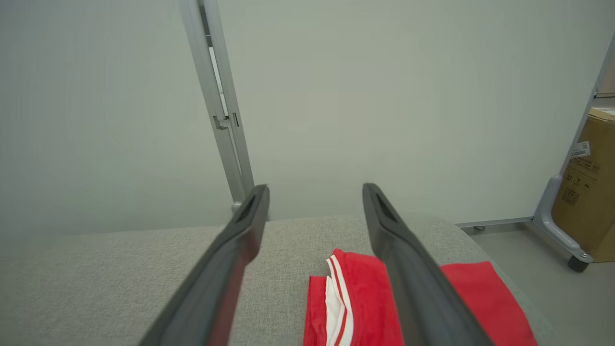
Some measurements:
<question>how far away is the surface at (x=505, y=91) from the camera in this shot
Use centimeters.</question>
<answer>roughly 54.5 centimeters</answer>
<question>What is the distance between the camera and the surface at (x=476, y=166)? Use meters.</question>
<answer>roughly 0.644 meters</answer>
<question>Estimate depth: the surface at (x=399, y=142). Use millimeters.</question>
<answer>roughly 595 millimeters</answer>
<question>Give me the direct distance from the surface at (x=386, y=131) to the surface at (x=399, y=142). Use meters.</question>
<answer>roughly 0.051 meters</answer>
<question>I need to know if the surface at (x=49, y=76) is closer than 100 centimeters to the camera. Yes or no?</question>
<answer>yes</answer>
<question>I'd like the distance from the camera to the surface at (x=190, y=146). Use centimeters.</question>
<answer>roughly 56.5 centimeters</answer>
